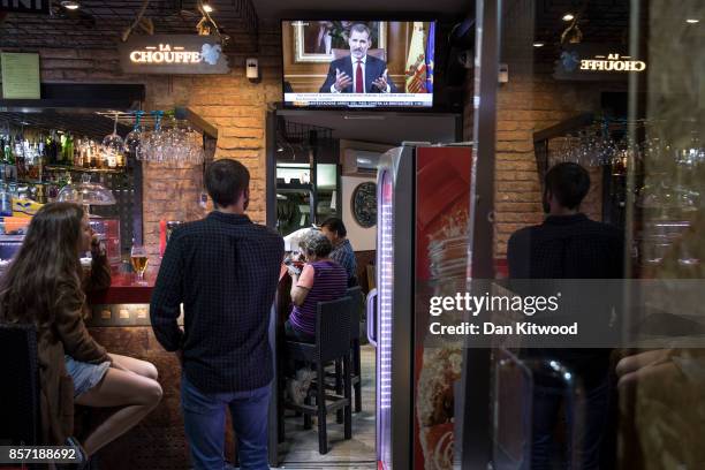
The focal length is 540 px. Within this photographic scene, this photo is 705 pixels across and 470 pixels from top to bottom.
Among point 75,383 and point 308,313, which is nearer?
point 75,383

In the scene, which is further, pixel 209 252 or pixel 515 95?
pixel 209 252

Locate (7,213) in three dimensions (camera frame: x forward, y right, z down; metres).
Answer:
(4.35, -2.76, -0.17)

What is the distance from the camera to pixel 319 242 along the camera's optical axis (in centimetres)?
408

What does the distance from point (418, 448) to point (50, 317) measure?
1773 mm

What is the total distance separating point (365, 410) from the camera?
4.93 metres

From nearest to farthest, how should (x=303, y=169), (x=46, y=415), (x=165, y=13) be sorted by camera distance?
1. (x=46, y=415)
2. (x=165, y=13)
3. (x=303, y=169)

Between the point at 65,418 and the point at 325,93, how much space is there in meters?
2.91

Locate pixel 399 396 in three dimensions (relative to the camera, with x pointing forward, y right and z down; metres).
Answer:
(2.58, 0.22, 0.77)

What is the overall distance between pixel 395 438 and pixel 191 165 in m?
3.04

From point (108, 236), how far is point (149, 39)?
1.39 m

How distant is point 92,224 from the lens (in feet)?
12.2

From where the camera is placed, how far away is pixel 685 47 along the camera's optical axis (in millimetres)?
460

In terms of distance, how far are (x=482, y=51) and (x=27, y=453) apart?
7.87ft

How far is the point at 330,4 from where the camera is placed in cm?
414

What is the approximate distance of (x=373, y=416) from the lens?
474 cm

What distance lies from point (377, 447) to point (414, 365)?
891mm

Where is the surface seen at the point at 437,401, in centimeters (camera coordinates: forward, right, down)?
(256, 40, 78)

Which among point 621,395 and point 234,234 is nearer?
point 621,395

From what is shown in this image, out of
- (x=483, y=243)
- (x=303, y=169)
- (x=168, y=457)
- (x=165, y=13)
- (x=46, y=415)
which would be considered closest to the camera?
(x=483, y=243)

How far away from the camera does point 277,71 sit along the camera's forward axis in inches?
180

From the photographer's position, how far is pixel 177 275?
232cm

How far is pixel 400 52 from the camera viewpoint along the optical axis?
422 cm
